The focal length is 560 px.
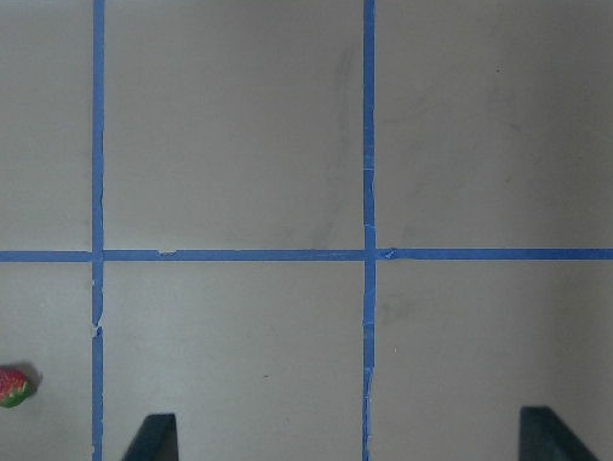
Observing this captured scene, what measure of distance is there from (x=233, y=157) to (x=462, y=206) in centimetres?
20.9

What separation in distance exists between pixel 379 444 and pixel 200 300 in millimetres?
206

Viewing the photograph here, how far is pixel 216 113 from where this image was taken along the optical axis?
0.499 metres

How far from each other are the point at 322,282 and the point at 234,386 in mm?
122

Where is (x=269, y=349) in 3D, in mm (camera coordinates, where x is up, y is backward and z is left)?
(-107, -505, 33)

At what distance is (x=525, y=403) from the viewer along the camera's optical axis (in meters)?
0.506

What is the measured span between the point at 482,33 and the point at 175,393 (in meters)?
0.422

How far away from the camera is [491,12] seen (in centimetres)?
49.7

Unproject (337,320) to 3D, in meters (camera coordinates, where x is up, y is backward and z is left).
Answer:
(-0.081, -0.504, -0.028)

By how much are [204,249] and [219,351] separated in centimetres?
9.2

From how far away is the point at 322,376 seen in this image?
0.506 m

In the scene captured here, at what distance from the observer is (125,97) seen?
0.498m

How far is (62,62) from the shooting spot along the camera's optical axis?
49.7cm

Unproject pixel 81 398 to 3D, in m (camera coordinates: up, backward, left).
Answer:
(-0.151, -0.505, 0.202)

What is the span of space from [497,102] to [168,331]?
1.171ft

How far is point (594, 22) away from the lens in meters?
0.497

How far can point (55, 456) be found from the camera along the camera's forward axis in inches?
19.93

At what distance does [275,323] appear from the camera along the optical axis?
50.4 centimetres
